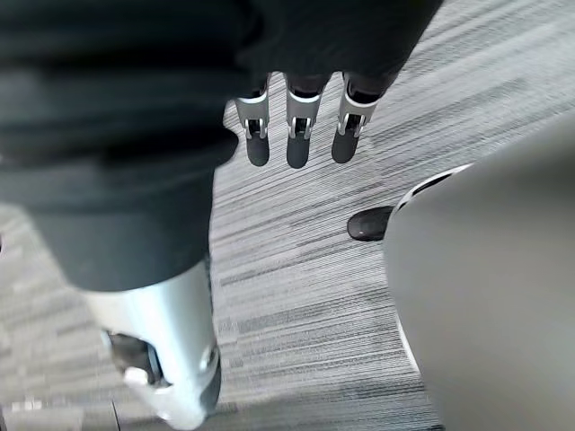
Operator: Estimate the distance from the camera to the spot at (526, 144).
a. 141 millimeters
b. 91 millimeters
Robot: a. 141 millimeters
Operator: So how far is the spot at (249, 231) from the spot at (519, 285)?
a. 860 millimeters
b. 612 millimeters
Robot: b. 612 millimeters
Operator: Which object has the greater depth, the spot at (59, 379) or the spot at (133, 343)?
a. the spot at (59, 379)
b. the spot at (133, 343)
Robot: a. the spot at (59, 379)
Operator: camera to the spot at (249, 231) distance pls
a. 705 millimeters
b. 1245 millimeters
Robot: a. 705 millimeters
